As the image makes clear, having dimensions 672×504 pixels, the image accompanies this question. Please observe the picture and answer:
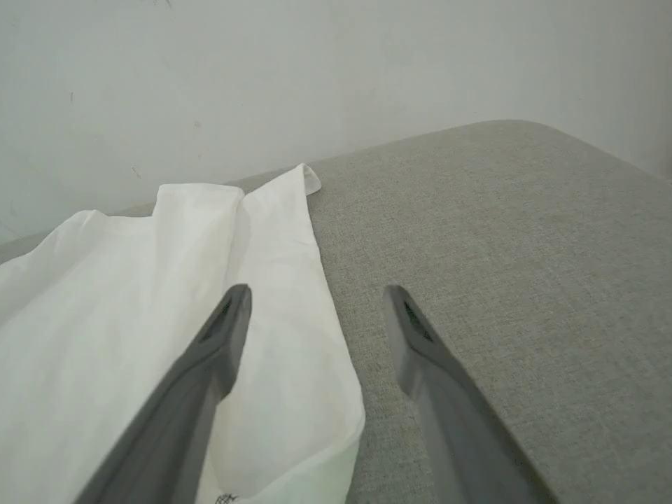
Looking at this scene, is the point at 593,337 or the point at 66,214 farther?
the point at 66,214

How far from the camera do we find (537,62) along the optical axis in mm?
536

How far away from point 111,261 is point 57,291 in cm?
4.6

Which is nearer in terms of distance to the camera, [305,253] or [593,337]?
[593,337]

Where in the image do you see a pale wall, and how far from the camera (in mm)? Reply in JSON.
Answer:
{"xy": [153, 70], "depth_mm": 453}

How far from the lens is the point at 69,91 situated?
1.473 ft

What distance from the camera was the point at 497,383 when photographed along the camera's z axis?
169 mm

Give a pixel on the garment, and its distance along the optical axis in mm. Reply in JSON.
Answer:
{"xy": [84, 316], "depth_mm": 237}

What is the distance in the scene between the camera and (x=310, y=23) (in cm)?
45.3

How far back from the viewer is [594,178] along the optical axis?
0.975 ft

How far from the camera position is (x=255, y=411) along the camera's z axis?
172 mm

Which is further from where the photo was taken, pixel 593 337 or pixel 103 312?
pixel 103 312

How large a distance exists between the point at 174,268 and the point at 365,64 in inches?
16.11

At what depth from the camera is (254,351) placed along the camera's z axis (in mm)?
196

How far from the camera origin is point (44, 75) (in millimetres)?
431

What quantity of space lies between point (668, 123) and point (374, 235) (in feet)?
2.44

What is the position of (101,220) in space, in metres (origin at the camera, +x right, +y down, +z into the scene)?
(-0.226, -0.031, 0.319)

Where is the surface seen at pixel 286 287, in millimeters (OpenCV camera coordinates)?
(-34, 24, 231)
